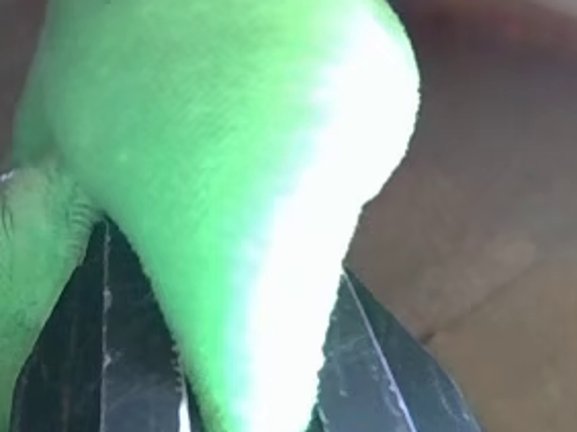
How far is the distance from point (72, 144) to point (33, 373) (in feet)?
0.09

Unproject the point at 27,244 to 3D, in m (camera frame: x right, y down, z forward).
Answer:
(-0.030, 0.003, 0.090)

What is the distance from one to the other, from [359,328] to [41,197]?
0.129 feet

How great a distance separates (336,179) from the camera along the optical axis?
0.07 m

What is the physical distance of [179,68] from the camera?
7.1cm

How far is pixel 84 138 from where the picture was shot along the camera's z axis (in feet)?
0.26

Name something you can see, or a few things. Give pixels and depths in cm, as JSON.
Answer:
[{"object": "lime-green plush toy", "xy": [207, 113], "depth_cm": 6.8}]

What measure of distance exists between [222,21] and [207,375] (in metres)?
0.03

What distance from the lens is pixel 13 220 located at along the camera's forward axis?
92 mm

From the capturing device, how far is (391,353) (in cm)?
7.1

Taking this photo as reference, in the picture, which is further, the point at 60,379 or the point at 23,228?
the point at 23,228

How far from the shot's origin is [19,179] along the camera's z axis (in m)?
0.09

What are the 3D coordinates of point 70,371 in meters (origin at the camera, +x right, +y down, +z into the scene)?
(-0.017, 0.013, 0.064)

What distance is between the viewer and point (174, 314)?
6.6 cm

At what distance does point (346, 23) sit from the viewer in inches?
2.85

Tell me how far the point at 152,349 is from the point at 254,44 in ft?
0.09
